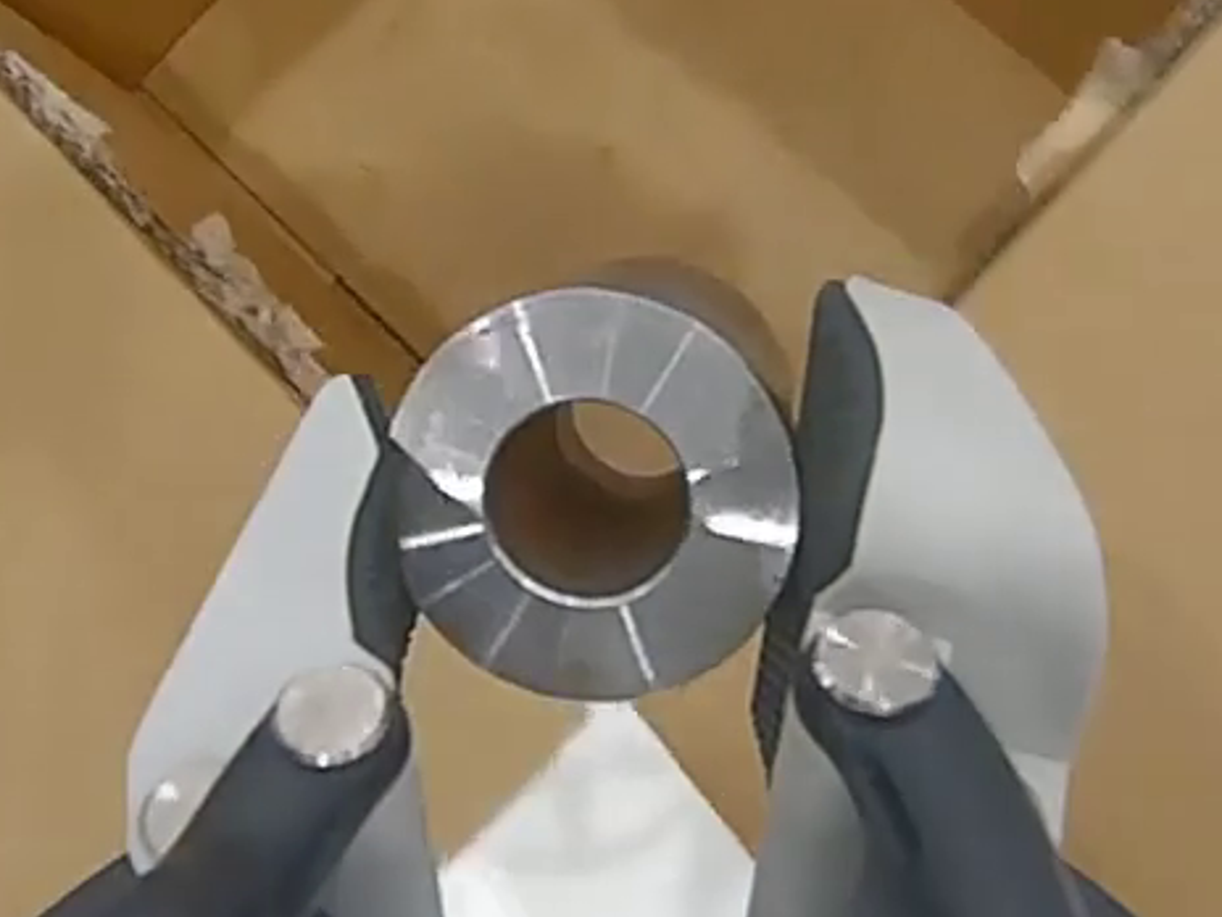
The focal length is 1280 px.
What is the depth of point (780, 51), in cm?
44.5
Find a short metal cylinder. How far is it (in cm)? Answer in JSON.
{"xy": [580, 596], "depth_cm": 11.1}
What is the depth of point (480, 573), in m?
0.11
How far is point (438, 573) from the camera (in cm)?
11.2
